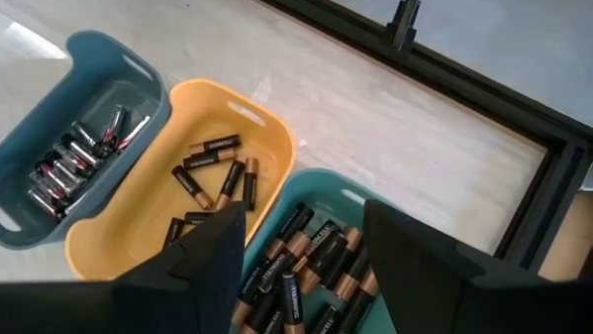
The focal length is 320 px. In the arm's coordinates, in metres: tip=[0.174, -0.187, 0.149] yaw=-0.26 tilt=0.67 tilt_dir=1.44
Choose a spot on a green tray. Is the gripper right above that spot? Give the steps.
Green tray: at (306, 265)
Spot straight below the gripper: (308, 243)
Error right in the picture ≈ -0.001 m
Error up in the picture ≈ -0.015 m
Picture right, in the arm's axes = (cos(yaw), sin(yaw)) = (cos(-0.26), sin(-0.26)) = (0.966, -0.257)
Picture up, in the arm's axes = (-sin(yaw), cos(yaw)) = (0.257, 0.966)
Move = error right · picture right + error up · picture up = -0.001 · (0.966, -0.257) + (-0.015) · (0.257, 0.966) = (-0.005, -0.014) m
New position = tip + move = (0.174, -0.187) + (-0.005, -0.014) = (0.169, -0.201) m
Length of the move = √((-0.005)² + (-0.014)²) = 0.015 m
Lined up (within 0.02 m)? 0.015 < 0.02, so yes
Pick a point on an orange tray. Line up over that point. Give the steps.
Orange tray: at (212, 175)
Spot straight below the gripper: (308, 243)
Error right in the picture ≈ -0.077 m
Error up in the picture ≈ 0.055 m
Picture right, in the arm's axes = (cos(yaw), sin(yaw)) = (cos(-0.26), sin(-0.26)) = (0.966, -0.257)
Picture up, in the arm's axes = (-sin(yaw), cos(yaw)) = (0.257, 0.966)
Move = error right · picture right + error up · picture up = -0.077 · (0.966, -0.257) + 0.055 · (0.257, 0.966) = (-0.060, 0.073) m
New position = tip + move = (0.174, -0.187) + (-0.060, 0.073) = (0.114, -0.114) m
Length of the move = √((-0.060)² + 0.073²) = 0.094 m
Lined up before the move (within 0.02 m)? 0.094 ≥ 0.02, so no
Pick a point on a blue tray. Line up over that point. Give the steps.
Blue tray: at (69, 160)
Spot straight below the gripper: (308, 243)
Error right in the picture ≈ -0.202 m
Error up in the picture ≈ 0.069 m
Picture right, in the arm's axes = (cos(yaw), sin(yaw)) = (cos(-0.26), sin(-0.26)) = (0.966, -0.257)
Picture up, in the arm's axes = (-sin(yaw), cos(yaw)) = (0.257, 0.966)
Move = error right · picture right + error up · picture up = -0.202 · (0.966, -0.257) + 0.069 · (0.257, 0.966) = (-0.177, 0.119) m
New position = tip + move = (0.174, -0.187) + (-0.177, 0.119) = (-0.003, -0.068) m
Length of the move = √((-0.177)² + 0.119²) = 0.213 m
Lined up before the move (within 0.02 m)? 0.213 ≥ 0.02, so no
